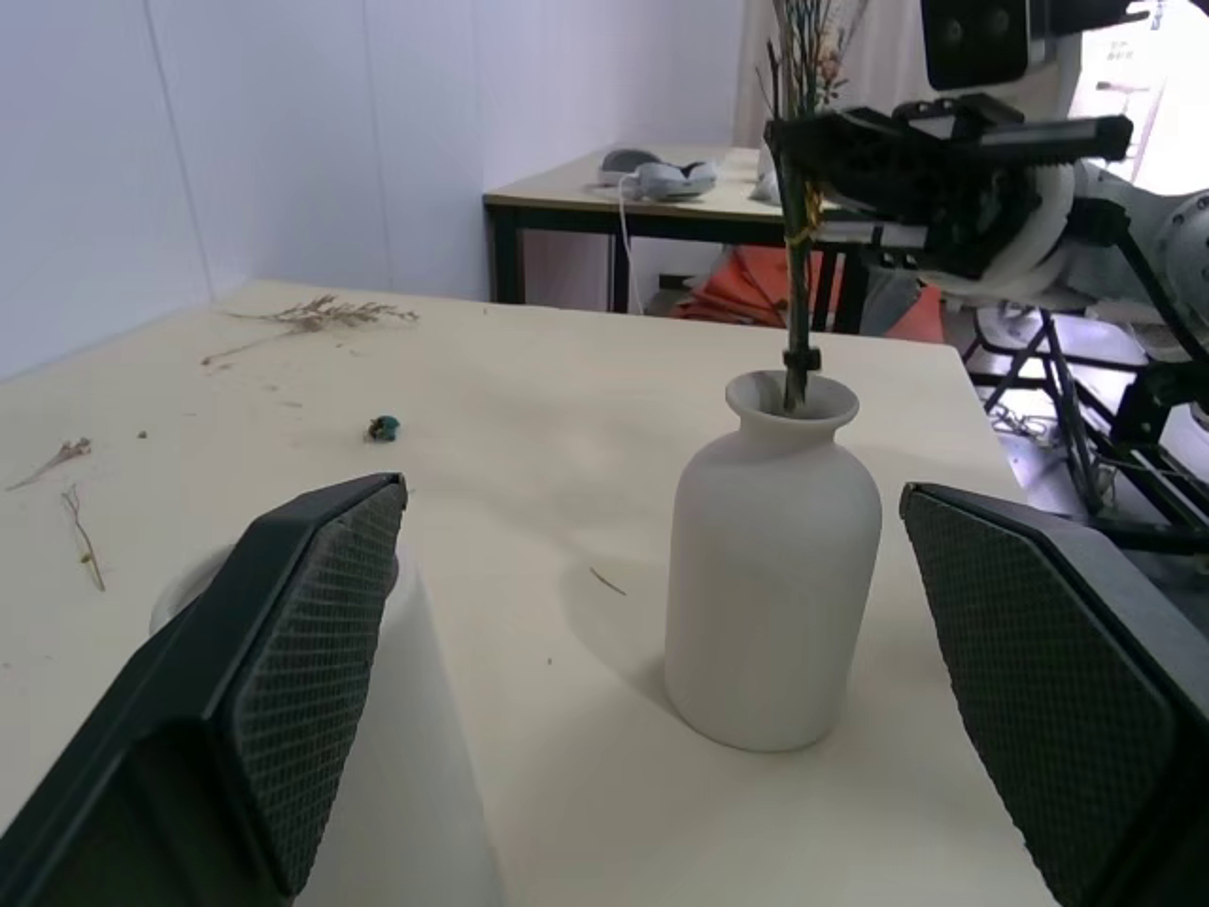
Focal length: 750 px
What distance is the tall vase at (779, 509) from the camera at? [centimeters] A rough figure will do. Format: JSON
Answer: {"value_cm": 24}
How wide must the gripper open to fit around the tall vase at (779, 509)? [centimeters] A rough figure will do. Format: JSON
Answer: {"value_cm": 7}
